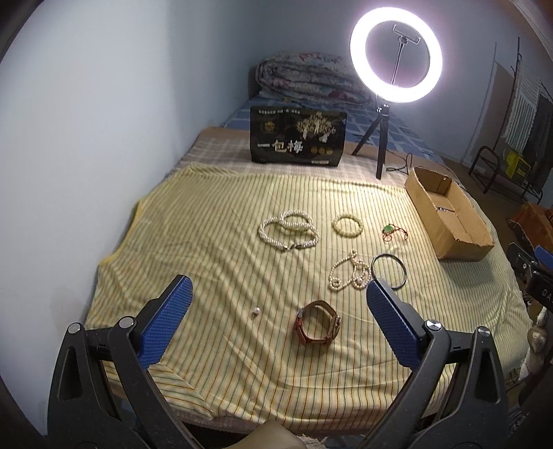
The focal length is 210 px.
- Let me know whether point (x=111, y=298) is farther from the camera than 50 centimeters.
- No.
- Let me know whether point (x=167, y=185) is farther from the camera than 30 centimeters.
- Yes.
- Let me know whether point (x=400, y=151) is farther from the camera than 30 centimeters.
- Yes.
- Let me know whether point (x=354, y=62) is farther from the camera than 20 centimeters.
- Yes.
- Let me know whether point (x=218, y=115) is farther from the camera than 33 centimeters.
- Yes.
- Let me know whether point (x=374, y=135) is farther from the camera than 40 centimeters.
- Yes.
